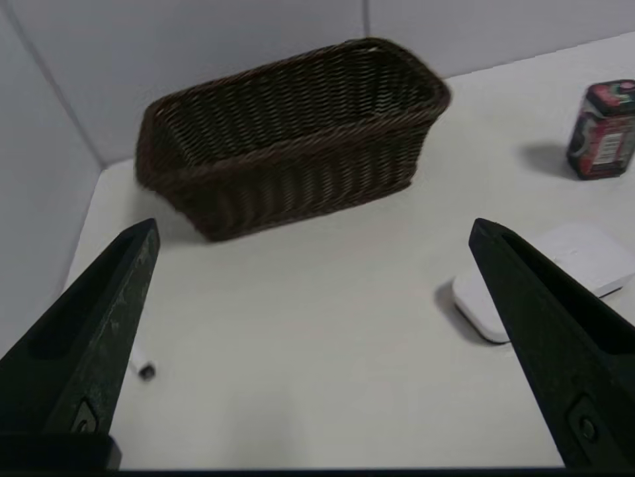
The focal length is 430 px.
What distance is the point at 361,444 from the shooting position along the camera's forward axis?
0.309m

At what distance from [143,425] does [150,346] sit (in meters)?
0.073

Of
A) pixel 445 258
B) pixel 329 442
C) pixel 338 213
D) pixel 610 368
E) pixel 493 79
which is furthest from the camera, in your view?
pixel 493 79

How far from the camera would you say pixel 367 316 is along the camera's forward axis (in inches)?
14.76

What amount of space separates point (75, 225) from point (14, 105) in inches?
6.11

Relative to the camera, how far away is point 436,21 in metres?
0.557

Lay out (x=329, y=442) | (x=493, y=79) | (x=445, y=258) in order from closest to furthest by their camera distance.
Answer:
1. (x=329, y=442)
2. (x=445, y=258)
3. (x=493, y=79)

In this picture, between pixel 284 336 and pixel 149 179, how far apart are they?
186 millimetres

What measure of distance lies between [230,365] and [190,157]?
0.909 ft

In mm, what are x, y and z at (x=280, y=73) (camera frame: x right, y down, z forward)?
(-45, -196, 505)

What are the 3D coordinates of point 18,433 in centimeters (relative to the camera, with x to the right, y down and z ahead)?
(-4.3, 2.8, 5.7)

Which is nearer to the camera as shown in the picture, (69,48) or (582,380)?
(582,380)

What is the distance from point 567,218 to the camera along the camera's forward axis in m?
0.410

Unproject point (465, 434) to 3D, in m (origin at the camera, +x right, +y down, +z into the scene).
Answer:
(0.101, 0.134, 0.304)

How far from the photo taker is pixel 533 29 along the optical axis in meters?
0.589

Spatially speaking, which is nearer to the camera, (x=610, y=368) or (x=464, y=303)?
(x=610, y=368)

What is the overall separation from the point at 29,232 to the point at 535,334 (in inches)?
19.51

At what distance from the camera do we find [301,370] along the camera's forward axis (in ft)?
1.152

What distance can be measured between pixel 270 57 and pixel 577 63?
0.391 metres

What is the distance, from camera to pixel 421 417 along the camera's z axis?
0.314 metres

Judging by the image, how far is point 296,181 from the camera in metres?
0.407

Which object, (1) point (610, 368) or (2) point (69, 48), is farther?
(2) point (69, 48)

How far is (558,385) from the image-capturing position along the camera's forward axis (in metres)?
0.088
